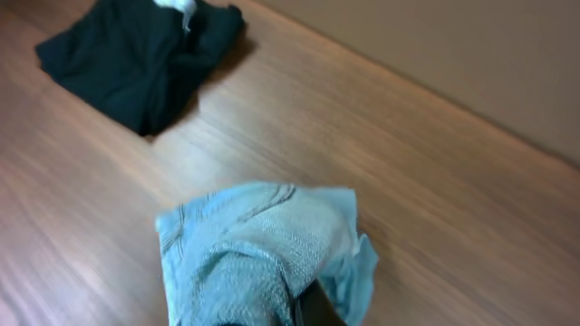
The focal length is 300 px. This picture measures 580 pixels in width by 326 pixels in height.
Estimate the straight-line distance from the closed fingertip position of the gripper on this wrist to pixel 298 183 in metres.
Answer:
0.335

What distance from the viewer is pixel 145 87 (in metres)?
0.442

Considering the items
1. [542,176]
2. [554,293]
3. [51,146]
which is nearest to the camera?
[554,293]

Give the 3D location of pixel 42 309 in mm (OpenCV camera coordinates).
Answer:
(-346, 208, 411)

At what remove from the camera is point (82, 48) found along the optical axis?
480 mm

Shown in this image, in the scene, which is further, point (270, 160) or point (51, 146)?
point (51, 146)

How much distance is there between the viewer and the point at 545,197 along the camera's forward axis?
1.293ft

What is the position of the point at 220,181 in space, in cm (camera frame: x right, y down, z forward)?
(-10.0, 2.9, 44.2)

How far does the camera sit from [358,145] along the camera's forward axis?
43.9 centimetres

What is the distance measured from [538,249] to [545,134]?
0.501ft

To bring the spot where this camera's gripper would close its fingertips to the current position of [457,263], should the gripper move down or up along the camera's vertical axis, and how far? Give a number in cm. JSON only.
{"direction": "down", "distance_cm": 9.7}

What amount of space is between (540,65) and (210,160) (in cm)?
42.7

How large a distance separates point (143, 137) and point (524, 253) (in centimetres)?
57.1

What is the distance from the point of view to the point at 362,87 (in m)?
0.466

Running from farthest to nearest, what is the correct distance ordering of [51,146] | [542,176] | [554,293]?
[51,146]
[542,176]
[554,293]

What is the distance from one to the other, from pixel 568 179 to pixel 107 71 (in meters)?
0.703

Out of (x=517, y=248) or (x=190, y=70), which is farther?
(x=190, y=70)

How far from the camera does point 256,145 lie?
454mm

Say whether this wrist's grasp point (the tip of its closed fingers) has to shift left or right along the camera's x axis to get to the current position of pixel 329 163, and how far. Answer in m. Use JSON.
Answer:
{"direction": "right", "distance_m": 0.062}

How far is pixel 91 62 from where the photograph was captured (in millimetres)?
478

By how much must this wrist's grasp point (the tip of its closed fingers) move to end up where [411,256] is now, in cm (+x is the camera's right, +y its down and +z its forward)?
(16.5, 9.1, 29.3)

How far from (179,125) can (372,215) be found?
32.9 centimetres

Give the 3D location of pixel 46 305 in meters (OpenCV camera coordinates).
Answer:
(-0.340, 0.203, 0.412)

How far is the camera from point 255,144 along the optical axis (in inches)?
17.89

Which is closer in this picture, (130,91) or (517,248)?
(517,248)

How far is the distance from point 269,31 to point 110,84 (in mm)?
278

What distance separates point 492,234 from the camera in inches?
15.23
